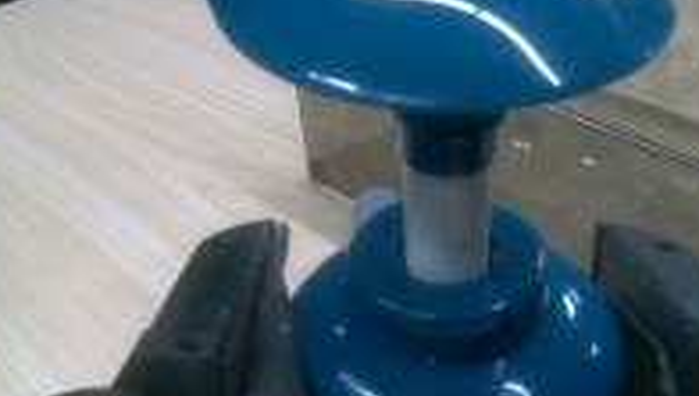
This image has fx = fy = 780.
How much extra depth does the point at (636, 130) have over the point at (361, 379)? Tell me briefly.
11.2 inches farther.

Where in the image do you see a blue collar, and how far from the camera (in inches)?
(447, 376), 2.6 inches

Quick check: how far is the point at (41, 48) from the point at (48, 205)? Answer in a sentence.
I'd say 6.7 inches.

